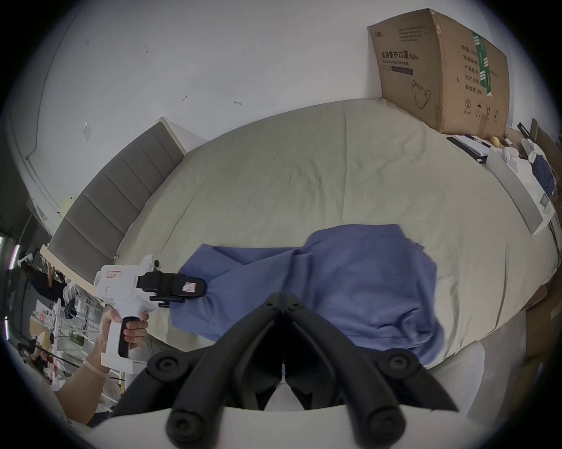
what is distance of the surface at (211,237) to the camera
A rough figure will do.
Looks like 37 cm.
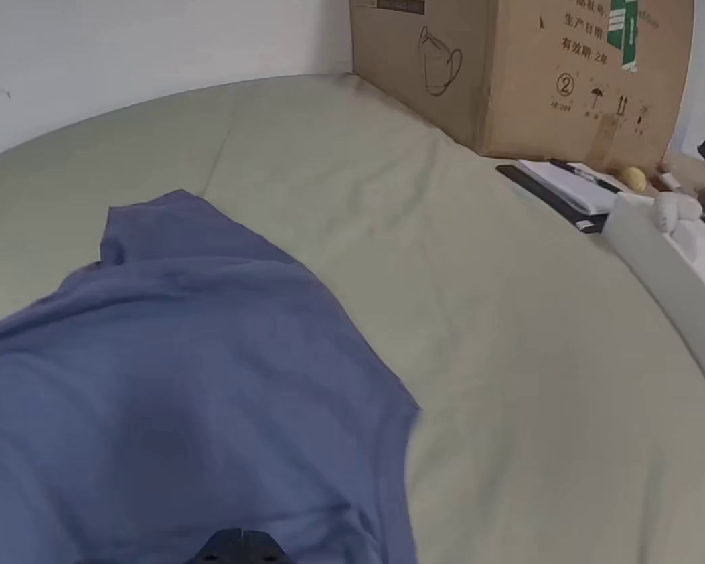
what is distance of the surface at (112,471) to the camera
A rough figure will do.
Looks like 17 cm.
